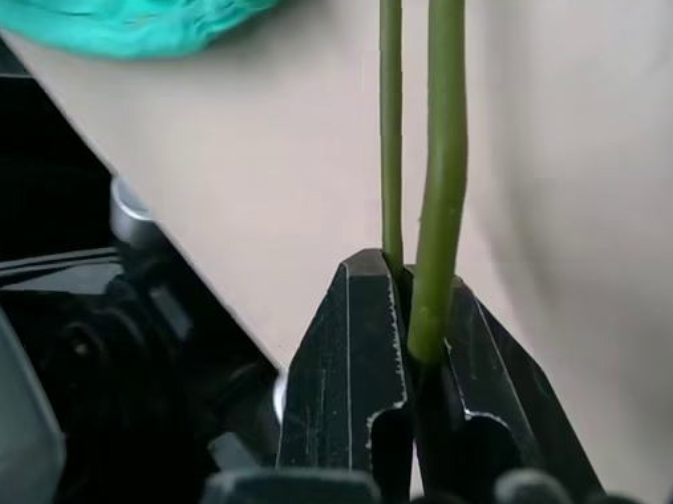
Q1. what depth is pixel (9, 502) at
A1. 10.2 in

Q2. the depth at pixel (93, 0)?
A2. 7.7 in

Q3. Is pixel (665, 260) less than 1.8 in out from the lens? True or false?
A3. false

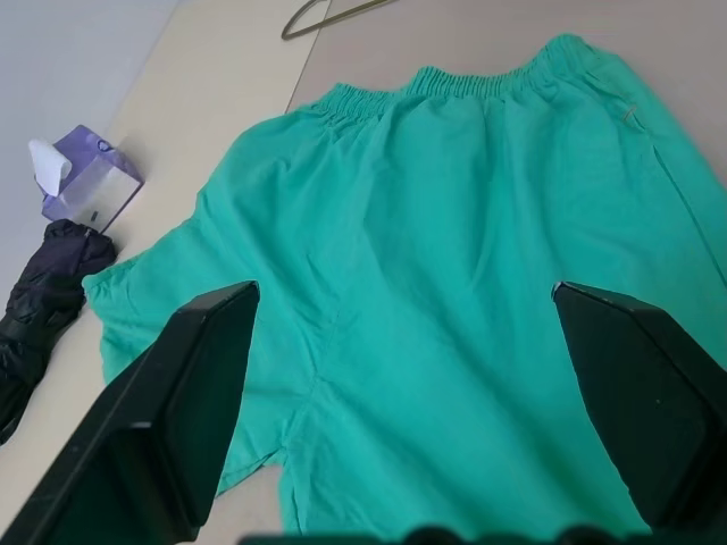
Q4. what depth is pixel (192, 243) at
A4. 15.2 in

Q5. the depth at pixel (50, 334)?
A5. 18.1 in

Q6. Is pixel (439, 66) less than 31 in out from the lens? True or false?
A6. true

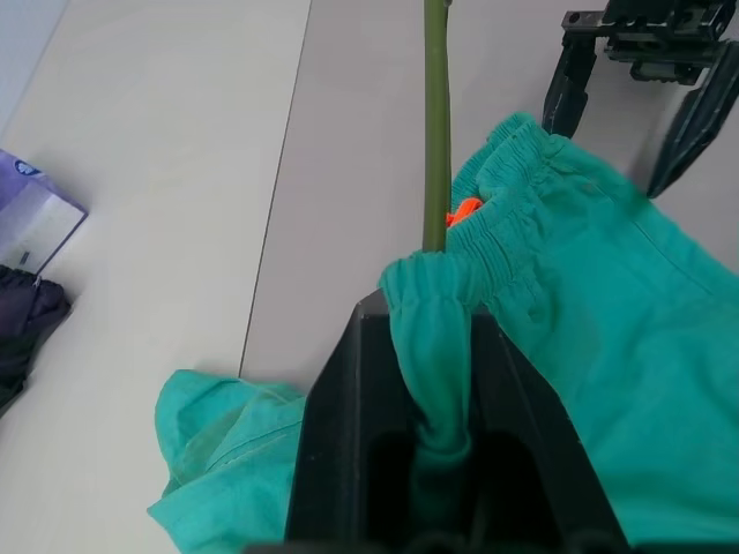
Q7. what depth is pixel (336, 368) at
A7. 2.6 in

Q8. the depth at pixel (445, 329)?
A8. 2.6 in

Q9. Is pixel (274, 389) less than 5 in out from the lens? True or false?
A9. false

